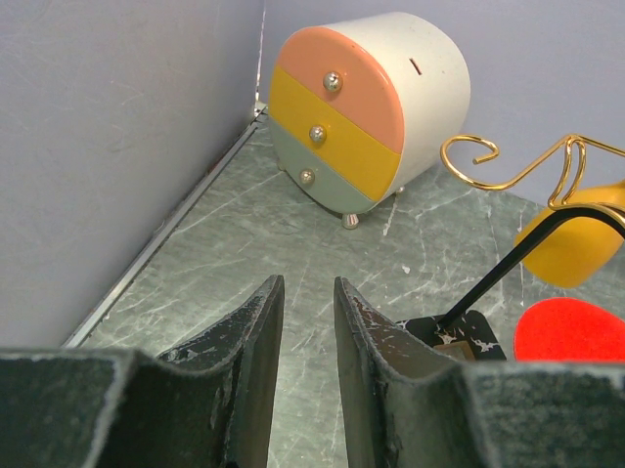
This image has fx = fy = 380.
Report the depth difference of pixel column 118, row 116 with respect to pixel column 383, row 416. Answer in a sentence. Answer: It's 31.8 centimeters deeper.
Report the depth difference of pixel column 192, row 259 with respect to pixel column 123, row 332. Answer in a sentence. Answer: It's 7.6 centimeters deeper.
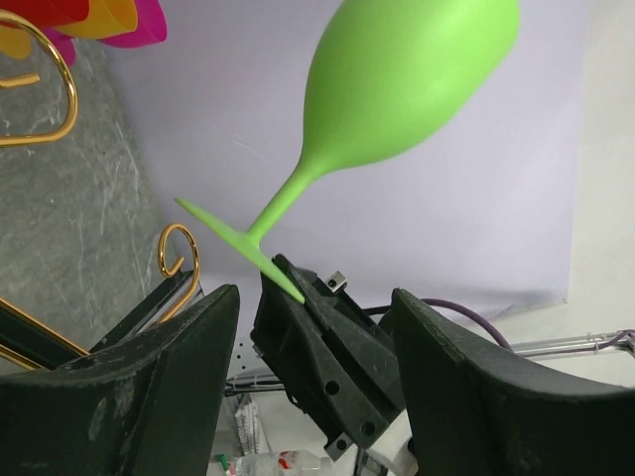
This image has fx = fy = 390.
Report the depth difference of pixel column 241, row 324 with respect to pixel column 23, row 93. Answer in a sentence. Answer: It's 42.2 centimeters deeper.
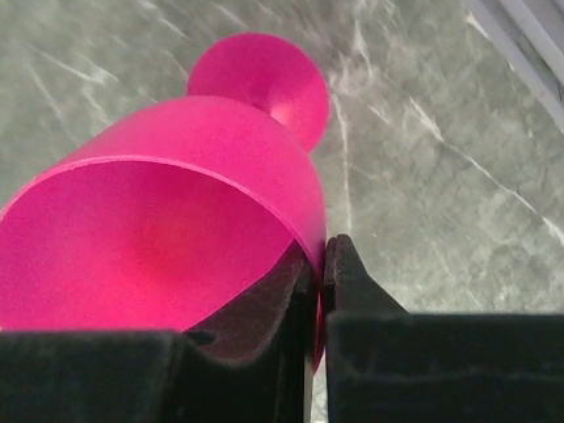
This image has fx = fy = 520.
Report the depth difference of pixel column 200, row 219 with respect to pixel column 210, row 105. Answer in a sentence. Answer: It's 4.2 centimeters deeper.
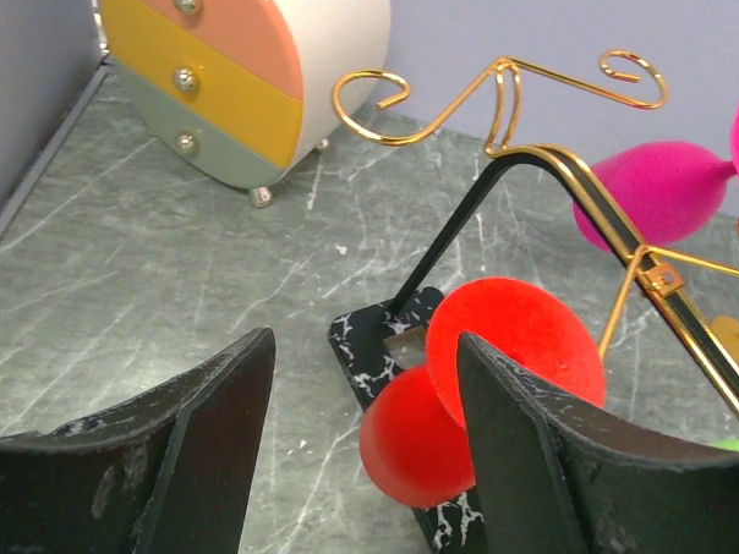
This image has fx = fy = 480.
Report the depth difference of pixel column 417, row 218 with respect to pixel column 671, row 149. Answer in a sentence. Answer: It's 28.5 centimeters deeper.
